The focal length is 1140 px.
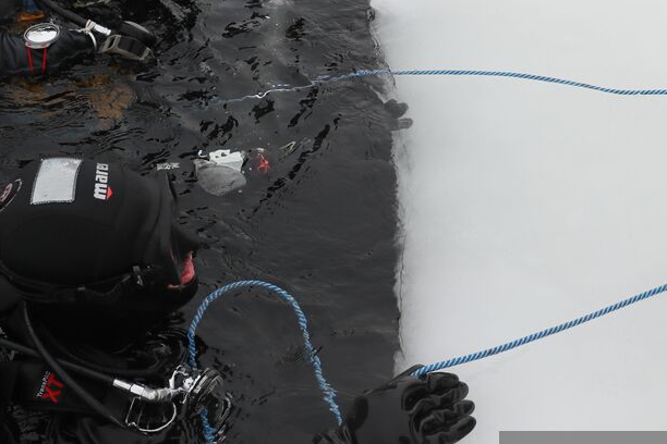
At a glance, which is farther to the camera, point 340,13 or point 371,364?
point 340,13

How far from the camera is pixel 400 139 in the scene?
132 inches

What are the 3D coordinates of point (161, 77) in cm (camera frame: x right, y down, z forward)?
(-52, -44, 358)

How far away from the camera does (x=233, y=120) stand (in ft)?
11.3

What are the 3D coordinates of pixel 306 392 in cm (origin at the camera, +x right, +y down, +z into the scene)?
(-6, 39, 270)

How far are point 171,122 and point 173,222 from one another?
38.7 inches

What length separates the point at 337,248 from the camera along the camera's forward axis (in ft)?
9.96

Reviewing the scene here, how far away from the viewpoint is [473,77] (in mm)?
3519

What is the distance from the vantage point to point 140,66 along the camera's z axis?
3.61 metres

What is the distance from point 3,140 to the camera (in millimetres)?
3395

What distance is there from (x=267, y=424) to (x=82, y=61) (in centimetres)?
151

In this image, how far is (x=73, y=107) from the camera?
3.49 metres

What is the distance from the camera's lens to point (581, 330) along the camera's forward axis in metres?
2.78

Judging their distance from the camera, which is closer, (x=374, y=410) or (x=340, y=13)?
(x=374, y=410)

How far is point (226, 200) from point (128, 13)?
3.12 ft

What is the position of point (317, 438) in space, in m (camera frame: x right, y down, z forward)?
(-0.03, 0.47, 2.54)

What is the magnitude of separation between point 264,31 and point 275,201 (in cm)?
78

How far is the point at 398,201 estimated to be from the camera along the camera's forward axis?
3.16 metres

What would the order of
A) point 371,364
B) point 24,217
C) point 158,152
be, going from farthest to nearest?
point 158,152, point 371,364, point 24,217

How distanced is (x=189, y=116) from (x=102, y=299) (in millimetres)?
1139

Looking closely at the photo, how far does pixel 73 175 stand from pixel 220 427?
0.67m

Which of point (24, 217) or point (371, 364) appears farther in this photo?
point (371, 364)

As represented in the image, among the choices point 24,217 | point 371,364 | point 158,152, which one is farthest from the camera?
point 158,152
